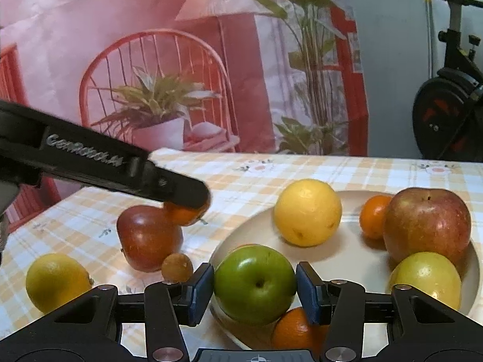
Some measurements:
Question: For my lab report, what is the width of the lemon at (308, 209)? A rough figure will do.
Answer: 53 mm

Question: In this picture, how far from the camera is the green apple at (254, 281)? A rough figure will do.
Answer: 125 mm

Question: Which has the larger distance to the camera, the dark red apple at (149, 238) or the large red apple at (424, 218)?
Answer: The dark red apple

